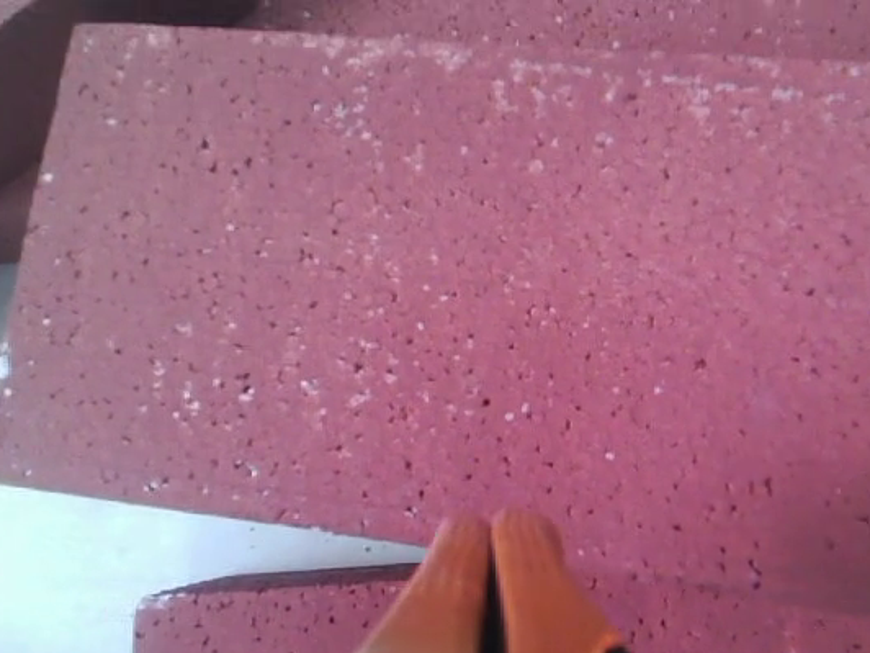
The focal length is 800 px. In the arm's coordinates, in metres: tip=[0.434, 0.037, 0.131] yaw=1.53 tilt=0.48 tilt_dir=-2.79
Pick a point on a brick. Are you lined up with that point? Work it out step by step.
Brick: pixel (684, 306)
Where the gripper would land: (538, 528)
Offset right in the picture ≈ 0.030 m
Offset up in the picture ≈ 0.047 m
Picture right, in the arm's axes = (cos(yaw), sin(yaw)) = (cos(1.53), sin(1.53)) = (0.041, 0.999)
Picture up, in the arm's axes = (-sin(yaw), cos(yaw)) = (-0.999, 0.041)
Move = offset right · picture right + offset up · picture up = 0.030 · (0.041, 0.999) + 0.047 · (-0.999, 0.041) = (-0.046, 0.032) m
New position = tip + move = (0.434, 0.037) + (-0.046, 0.032) = (0.388, 0.069) m
Length of the move = √((-0.046)² + 0.032²) = 0.056 m
Lined up (within 0.02 m)? 0.056 ≥ 0.02, so no
